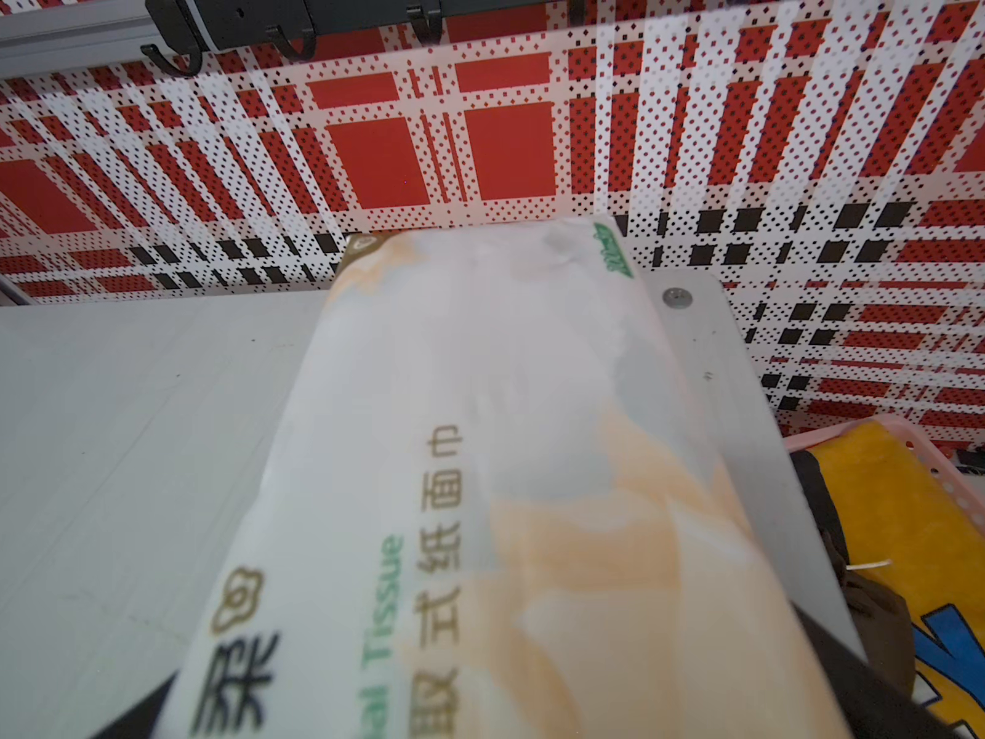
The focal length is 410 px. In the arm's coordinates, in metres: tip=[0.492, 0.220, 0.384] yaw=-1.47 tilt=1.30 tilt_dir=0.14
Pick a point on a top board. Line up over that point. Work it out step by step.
Top board: pixel (78, 448)
Going straight down, the gripper lands at: (515, 600)
Error right in the picture ≈ -0.181 m
Error up in the picture ≈ 0.065 m
Picture right, in the arm's axes = (cos(yaw), sin(yaw)) = (cos(-1.47), sin(-1.47)) = (0.101, -0.995)
Picture up, in the arm's axes = (-sin(yaw), cos(yaw)) = (0.995, 0.101)
Move = error right · picture right + error up · picture up = -0.181 · (0.101, -0.995) + 0.065 · (0.995, 0.101) = (0.046, 0.187) m
New position = tip + move = (0.492, 0.220) + (0.046, 0.187) = (0.538, 0.407) m
Distance to move = √(0.046² + 0.187²) = 0.193 m
Lined up to begin with (within 0.02 m)? 0.193 ≥ 0.02, so no
